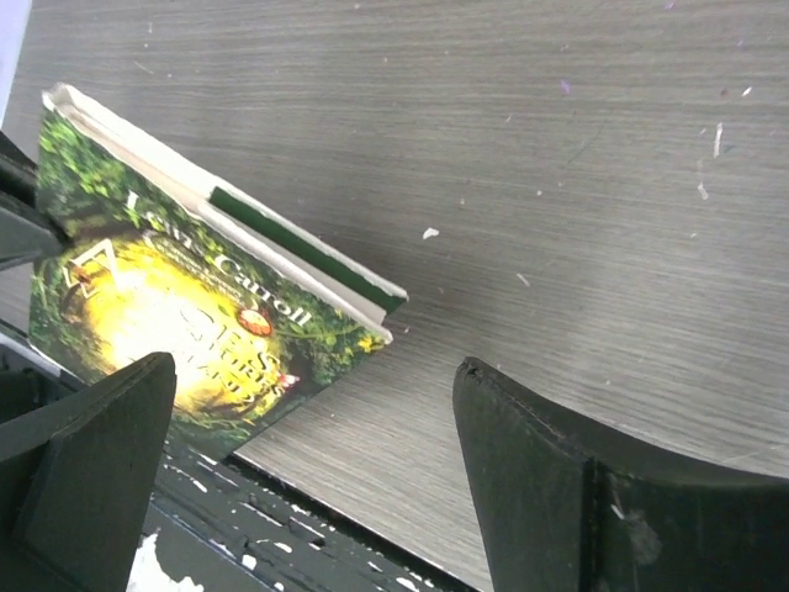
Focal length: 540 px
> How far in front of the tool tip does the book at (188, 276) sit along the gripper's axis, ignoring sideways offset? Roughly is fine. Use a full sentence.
The forward distance from the fingertips along the tool axis to the book at (188, 276) is 3 inches.
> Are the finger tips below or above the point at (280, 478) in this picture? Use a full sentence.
In the picture, the finger tips are above the point at (280, 478).
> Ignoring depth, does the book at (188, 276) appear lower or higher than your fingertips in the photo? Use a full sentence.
In the photo, the book at (188, 276) appears higher than the fingertips.
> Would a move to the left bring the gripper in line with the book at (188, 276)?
Yes
